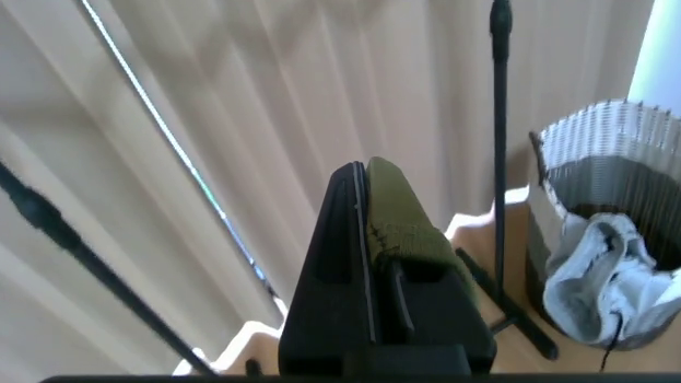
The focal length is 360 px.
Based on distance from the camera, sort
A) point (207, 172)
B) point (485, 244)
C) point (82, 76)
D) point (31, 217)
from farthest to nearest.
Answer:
point (485, 244), point (207, 172), point (82, 76), point (31, 217)

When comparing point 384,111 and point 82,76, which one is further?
point 384,111

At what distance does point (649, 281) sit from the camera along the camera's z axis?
1.776 feet

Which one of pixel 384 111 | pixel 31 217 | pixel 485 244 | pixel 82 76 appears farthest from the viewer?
pixel 485 244

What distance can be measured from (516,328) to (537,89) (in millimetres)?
673

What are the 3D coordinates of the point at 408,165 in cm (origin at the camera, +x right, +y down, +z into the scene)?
(18.8, -7.3, 101.8)

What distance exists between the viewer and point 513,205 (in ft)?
4.108

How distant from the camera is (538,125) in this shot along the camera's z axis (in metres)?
1.121

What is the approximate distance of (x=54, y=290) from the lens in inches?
32.08

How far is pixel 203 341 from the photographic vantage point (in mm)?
1049

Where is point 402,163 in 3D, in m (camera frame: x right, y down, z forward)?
(0.172, -0.079, 1.012)

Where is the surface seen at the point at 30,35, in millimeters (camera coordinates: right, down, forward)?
(-507, -254, 578)

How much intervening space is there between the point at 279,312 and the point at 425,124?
0.712m

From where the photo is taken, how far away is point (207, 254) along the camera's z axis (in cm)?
93.3

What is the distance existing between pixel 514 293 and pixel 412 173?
0.447 m

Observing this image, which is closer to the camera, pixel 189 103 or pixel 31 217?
pixel 31 217

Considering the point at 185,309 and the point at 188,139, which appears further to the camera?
the point at 185,309

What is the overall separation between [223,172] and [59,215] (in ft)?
1.211

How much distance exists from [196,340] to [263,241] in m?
0.372

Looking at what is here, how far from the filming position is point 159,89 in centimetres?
64.5

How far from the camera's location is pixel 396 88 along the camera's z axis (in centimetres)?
86.9

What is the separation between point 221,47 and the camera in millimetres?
668

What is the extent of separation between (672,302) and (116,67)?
1.059 meters
